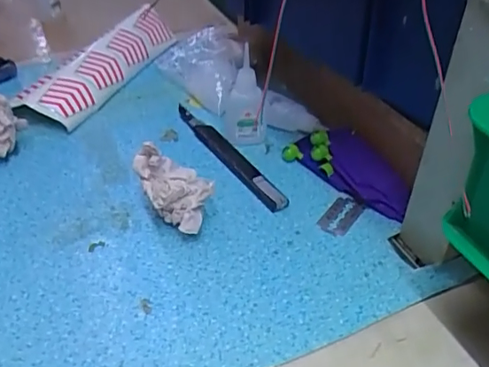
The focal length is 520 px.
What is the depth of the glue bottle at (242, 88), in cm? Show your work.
Endpoints: (245, 42), (257, 144)
Real size ≈ 8.7 cm
Size in the image = √((257 - 245)² + (144 - 42)²) = 103 px
Distance = focal length · real size / size in the image = 520 · 8.7 / 103 = 43.9 cm
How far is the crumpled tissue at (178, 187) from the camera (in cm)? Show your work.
Endpoints: (132, 164), (203, 210)
Real size ≈ 5.8 cm
Size in the image = √((203 - 132)² + (210 - 164)²) = 85 px
Distance = focal length · real size / size in the image = 520 · 5.8 / 85 = 35.5 cm
